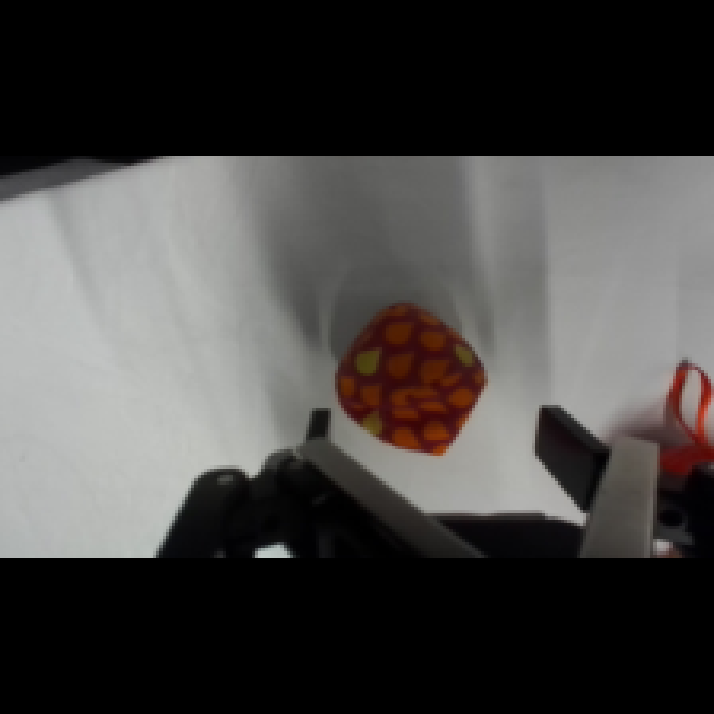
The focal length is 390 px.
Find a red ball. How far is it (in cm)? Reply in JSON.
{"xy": [412, 380], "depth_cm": 15.7}
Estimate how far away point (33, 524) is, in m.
0.244
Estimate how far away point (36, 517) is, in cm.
24.3
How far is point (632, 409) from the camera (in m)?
0.216
